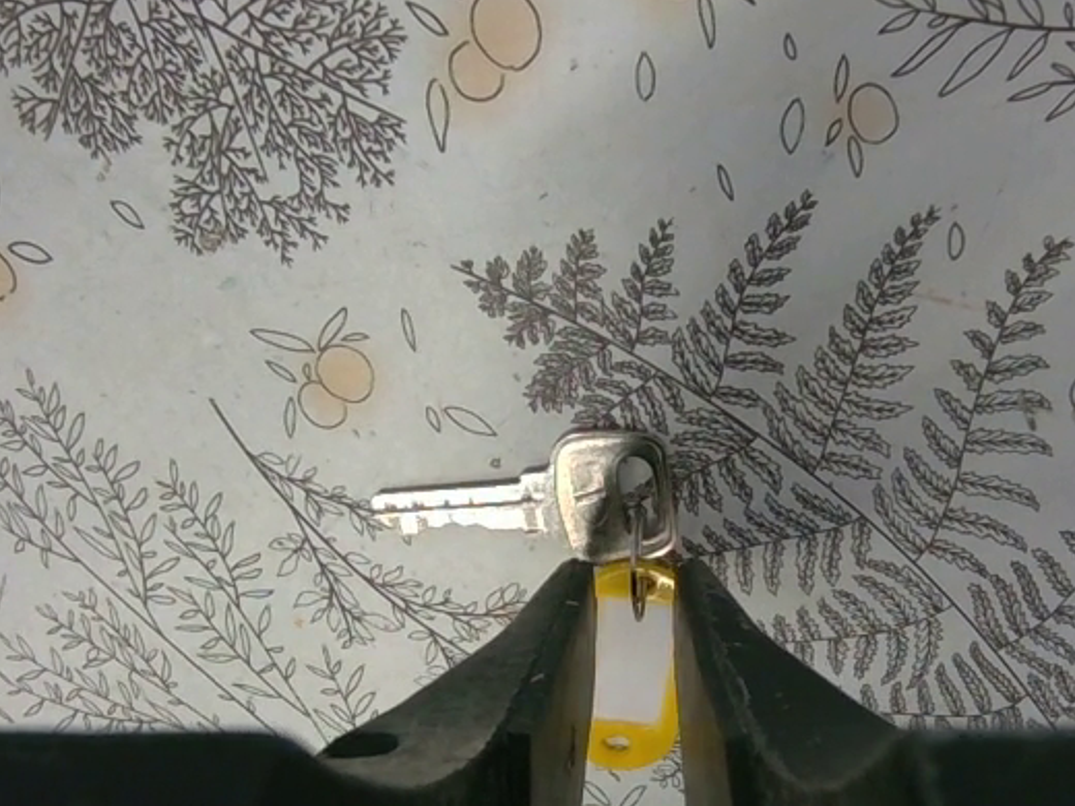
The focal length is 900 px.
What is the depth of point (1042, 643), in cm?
15.9
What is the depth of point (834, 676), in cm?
16.6
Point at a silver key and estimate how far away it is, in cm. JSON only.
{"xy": [571, 492], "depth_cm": 15.4}
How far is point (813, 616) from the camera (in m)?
0.160
